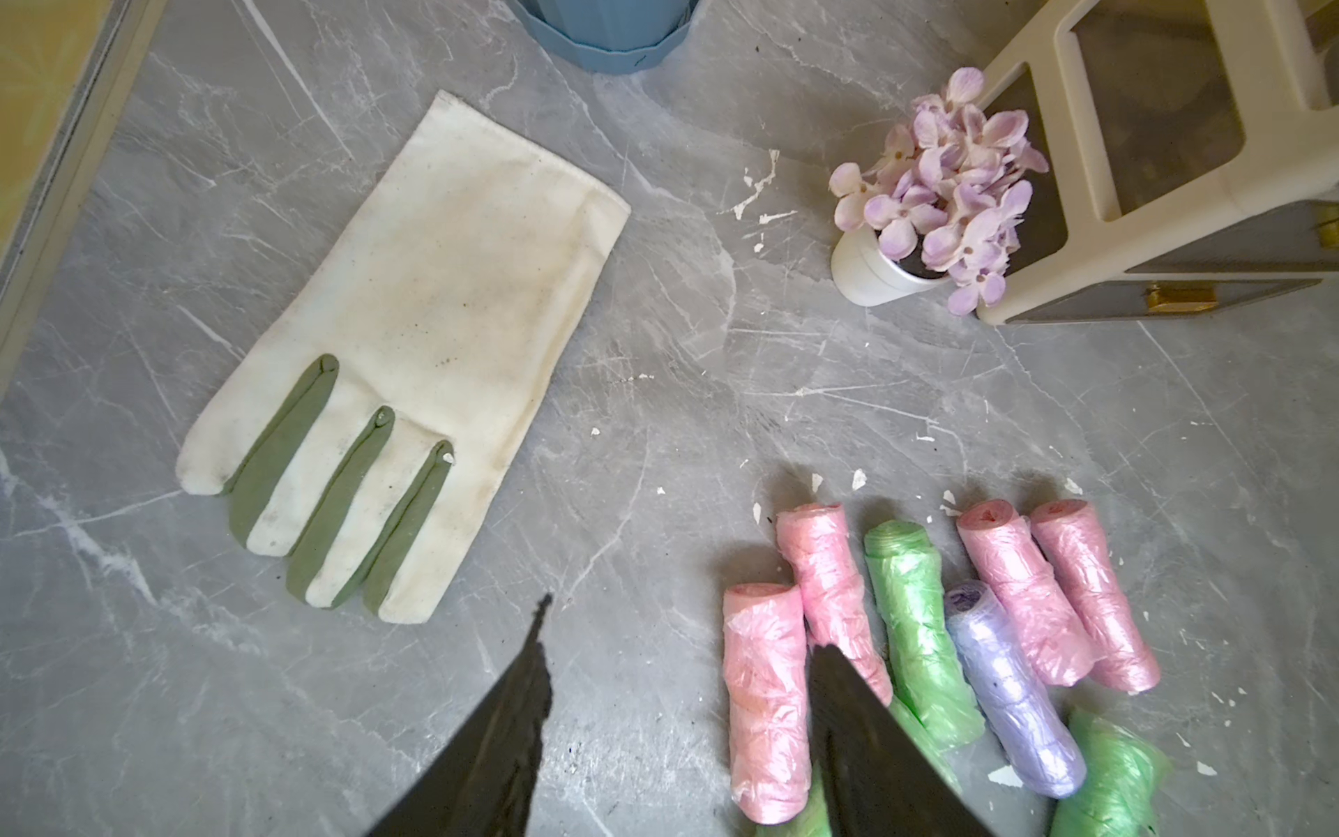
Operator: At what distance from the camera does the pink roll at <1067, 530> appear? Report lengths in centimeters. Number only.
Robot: 28.6
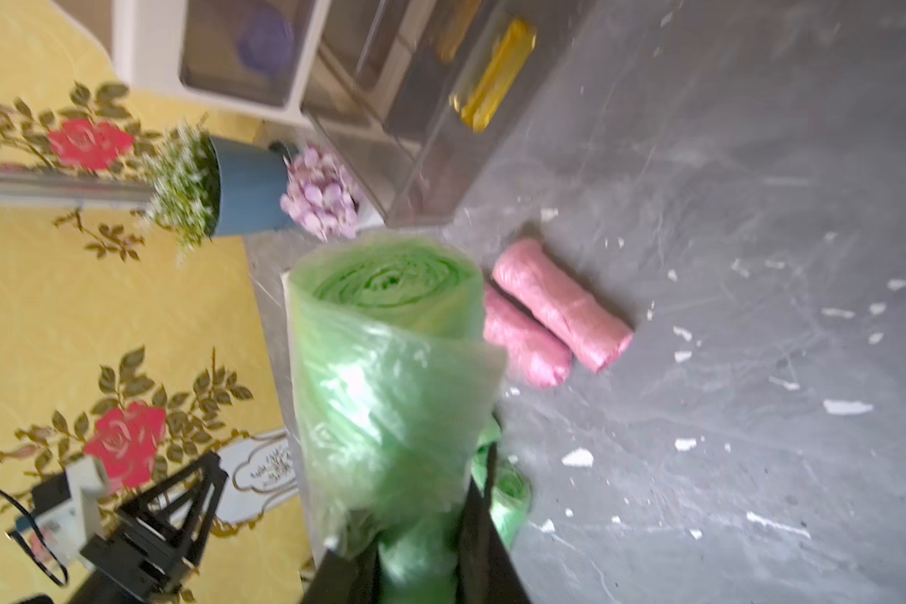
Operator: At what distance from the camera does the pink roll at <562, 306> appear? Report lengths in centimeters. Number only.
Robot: 26.5
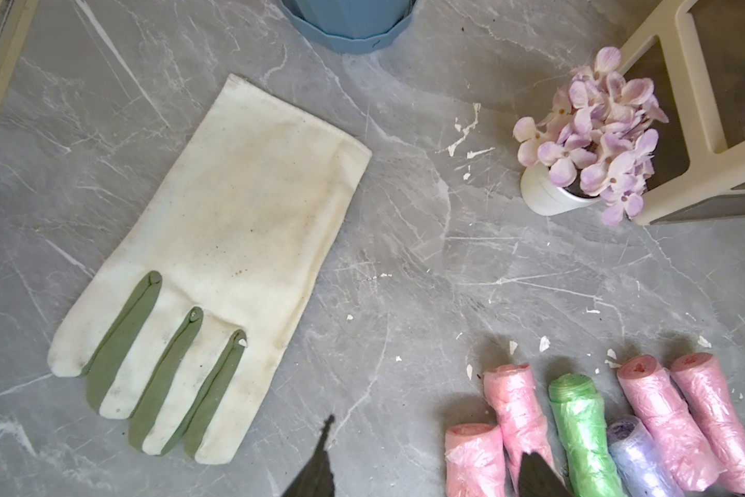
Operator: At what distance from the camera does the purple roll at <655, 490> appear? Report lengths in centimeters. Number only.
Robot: 26.9
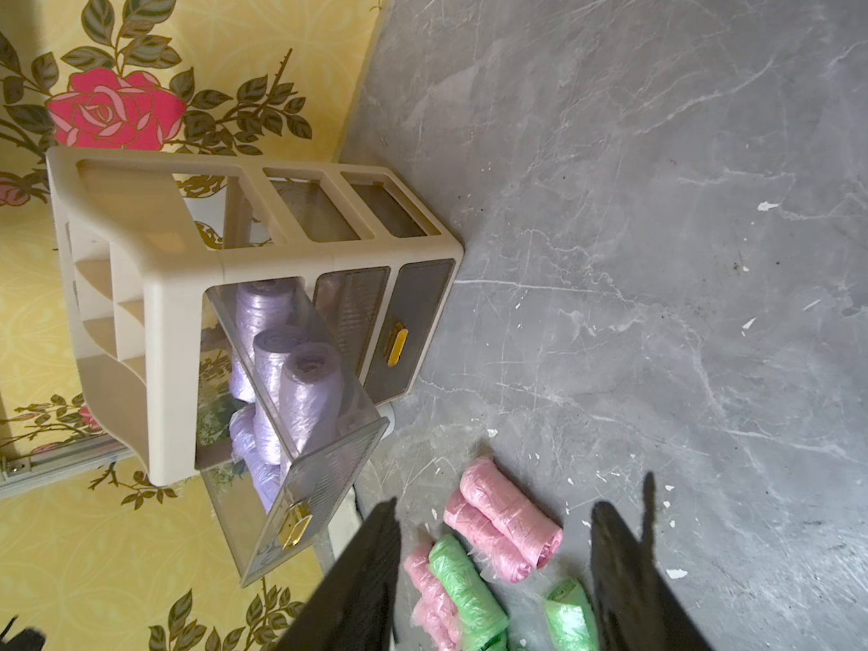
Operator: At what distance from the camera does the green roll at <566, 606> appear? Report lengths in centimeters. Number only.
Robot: 35.4
